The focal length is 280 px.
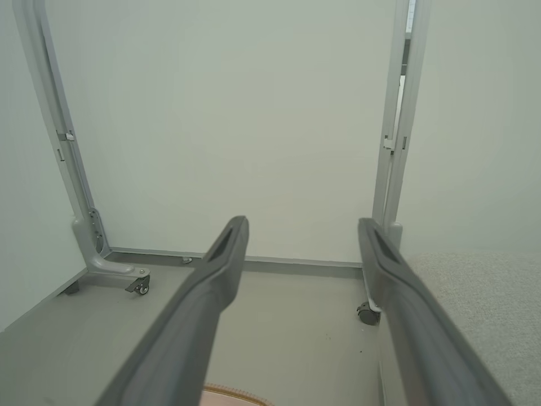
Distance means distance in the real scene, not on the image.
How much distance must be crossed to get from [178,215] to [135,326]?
0.354m

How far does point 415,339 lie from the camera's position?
0.063 meters

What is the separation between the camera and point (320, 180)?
2.709 ft

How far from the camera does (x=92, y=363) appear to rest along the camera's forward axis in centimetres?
70.1

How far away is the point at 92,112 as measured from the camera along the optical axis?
868mm

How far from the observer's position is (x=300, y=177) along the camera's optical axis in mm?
833

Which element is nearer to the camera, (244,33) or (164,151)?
(244,33)

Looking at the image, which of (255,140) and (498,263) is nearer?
(498,263)

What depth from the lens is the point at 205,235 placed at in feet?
3.173

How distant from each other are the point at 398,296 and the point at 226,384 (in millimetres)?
687

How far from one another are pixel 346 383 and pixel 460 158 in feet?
2.132

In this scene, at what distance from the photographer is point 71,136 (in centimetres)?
88.5

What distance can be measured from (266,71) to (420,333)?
30.73 inches

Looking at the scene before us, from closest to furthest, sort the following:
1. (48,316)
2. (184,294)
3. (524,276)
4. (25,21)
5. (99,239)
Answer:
(184,294)
(524,276)
(25,21)
(48,316)
(99,239)

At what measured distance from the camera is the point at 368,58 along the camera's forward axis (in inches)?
26.93

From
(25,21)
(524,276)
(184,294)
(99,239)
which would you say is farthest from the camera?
(99,239)

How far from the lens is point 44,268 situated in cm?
79.2

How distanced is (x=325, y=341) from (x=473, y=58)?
81.7 centimetres

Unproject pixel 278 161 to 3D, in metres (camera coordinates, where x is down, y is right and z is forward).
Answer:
(-0.125, 0.024, 0.827)

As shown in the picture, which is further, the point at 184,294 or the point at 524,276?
the point at 524,276

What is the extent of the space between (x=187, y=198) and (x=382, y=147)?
2.064 ft

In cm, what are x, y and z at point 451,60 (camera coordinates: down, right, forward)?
(-36.0, 45.5, 64.5)

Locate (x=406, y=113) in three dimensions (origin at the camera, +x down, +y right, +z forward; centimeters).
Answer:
(-24.2, 36.8, 71.0)
